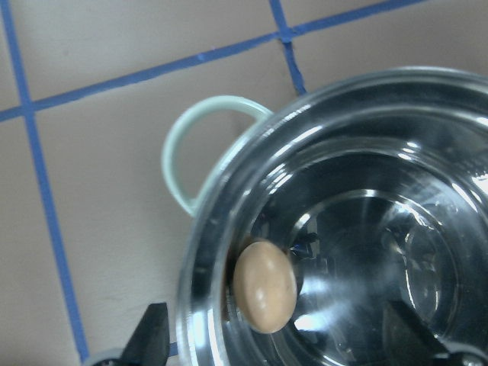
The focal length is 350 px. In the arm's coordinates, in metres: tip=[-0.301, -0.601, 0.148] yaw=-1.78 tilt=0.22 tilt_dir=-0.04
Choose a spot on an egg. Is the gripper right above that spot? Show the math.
Egg: pixel (263, 281)
Spot straight below the gripper: (269, 284)
Offset right in the image ≈ -0.005 m
Offset up in the image ≈ 0.002 m
Image right, in the arm's axes = (cos(yaw), sin(yaw)) = (cos(-1.78), sin(-1.78)) = (-0.208, -0.978)
Image up, in the arm's axes = (-sin(yaw), cos(yaw)) = (0.978, -0.208)
Move = offset right × image right + offset up × image up = -0.005 × (-0.208, -0.978) + 0.002 × (0.978, -0.208) = (0.003, 0.004) m
Goal = tip + move = (-0.301, -0.601) + (0.003, 0.004) = (-0.298, -0.597) m
Length of the move = √(0.003² + 0.004²) = 0.005 m
Lined up (within 0.02 m)? 0.005 < 0.02, so yes
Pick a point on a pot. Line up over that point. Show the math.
Pot: pixel (363, 178)
Spot straight below the gripper: (269, 284)
Offset right in the image ≈ 0.072 m
Offset up in the image ≈ 0.073 m
Image right, in the arm's axes = (cos(yaw), sin(yaw)) = (cos(-1.78), sin(-1.78)) = (-0.208, -0.978)
Image up, in the arm's axes = (-sin(yaw), cos(yaw)) = (0.978, -0.208)
Move = offset right × image right + offset up × image up = 0.072 × (-0.208, -0.978) + 0.073 × (0.978, -0.208) = (0.056, -0.086) m
Goal = tip + move = (-0.301, -0.601) + (0.056, -0.086) = (-0.245, -0.687) m
Length of the move = √(0.056² + (-0.086)²) = 0.103 m
Lined up before the move (within 0.02 m)? 0.103 ≥ 0.02, so no
